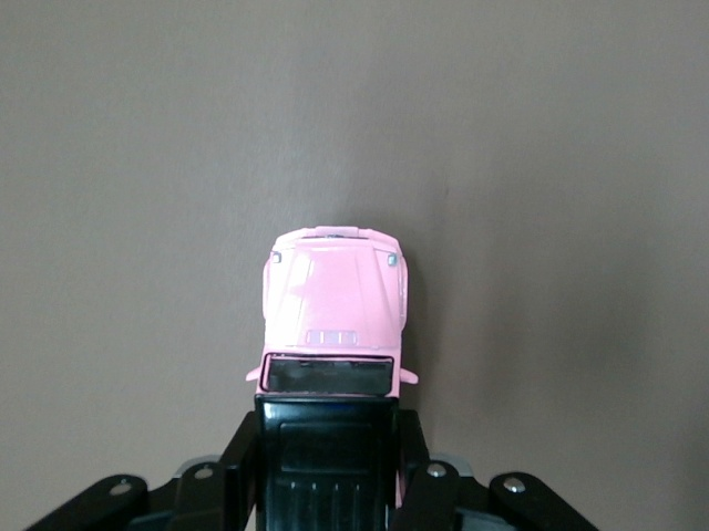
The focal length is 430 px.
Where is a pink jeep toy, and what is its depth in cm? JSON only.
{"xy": [334, 279], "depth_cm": 14.3}
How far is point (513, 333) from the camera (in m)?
0.187
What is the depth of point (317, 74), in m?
0.188
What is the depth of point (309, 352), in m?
0.138
